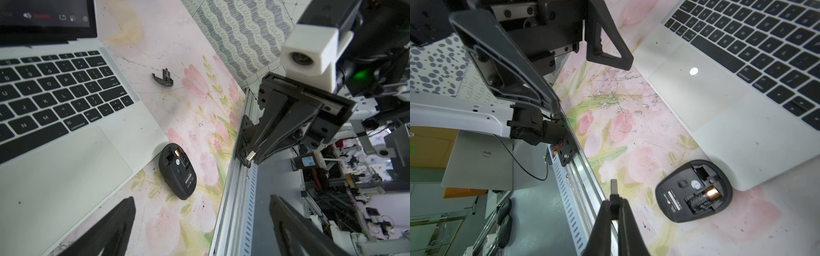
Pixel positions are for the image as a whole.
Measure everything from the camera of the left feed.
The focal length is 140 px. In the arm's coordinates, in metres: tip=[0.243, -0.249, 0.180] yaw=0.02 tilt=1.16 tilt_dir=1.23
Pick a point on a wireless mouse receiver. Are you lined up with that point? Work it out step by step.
Wireless mouse receiver: at (250, 155)
Spot straight below the gripper: (129, 214)
Gap right in the image ≈ 0.076 m
Gap up in the image ≈ 0.052 m
Image right, in the arm's axes = (cos(yaw), sin(yaw)) = (cos(0.02), sin(0.02)) = (1.000, 0.020)
Image up, in the arm's axes = (-sin(yaw), cos(yaw)) = (-0.020, 1.000)
Move = gap right × image right + gap up × image up = 0.076 × (1.000, 0.020) + 0.052 × (-0.020, 1.000) = (0.075, 0.054) m
Goal = tip + move = (0.243, -0.249) + (0.075, 0.054) = (0.318, -0.195) m
Length of the move = √(0.075² + 0.054²) = 0.092 m
Lined up (within 0.02 m)? 0.092 ≥ 0.02, so no
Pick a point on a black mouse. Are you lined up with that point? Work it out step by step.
Black mouse: at (177, 175)
Spot straight below the gripper: (129, 214)
Gap right in the image ≈ 0.057 m
Gap up in the image ≈ 0.054 m
Image right, in the arm's axes = (cos(yaw), sin(yaw)) = (cos(0.02), sin(0.02)) = (1.000, 0.020)
Image up, in the arm's axes = (-sin(yaw), cos(yaw)) = (-0.020, 1.000)
Move = gap right × image right + gap up × image up = 0.057 × (1.000, 0.020) + 0.054 × (-0.020, 1.000) = (0.056, 0.055) m
Goal = tip + move = (0.243, -0.249) + (0.056, 0.055) = (0.299, -0.194) m
Length of the move = √(0.056² + 0.055²) = 0.078 m
Lined up (within 0.02 m)? 0.078 ≥ 0.02, so no
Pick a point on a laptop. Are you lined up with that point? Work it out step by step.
Laptop: at (67, 166)
Spot straight below the gripper: (129, 214)
Gap right in the image ≈ -0.085 m
Gap up in the image ≈ 0.044 m
Image right, in the arm's axes = (cos(yaw), sin(yaw)) = (cos(0.02), sin(0.02)) = (1.000, 0.020)
Image up, in the arm's axes = (-sin(yaw), cos(yaw)) = (-0.020, 1.000)
Move = gap right × image right + gap up × image up = -0.085 × (1.000, 0.020) + 0.044 × (-0.020, 1.000) = (-0.086, 0.042) m
Goal = tip + move = (0.243, -0.249) + (-0.086, 0.042) = (0.157, -0.207) m
Length of the move = √((-0.086)² + 0.042²) = 0.096 m
Lined up (within 0.02 m)? 0.096 ≥ 0.02, so no
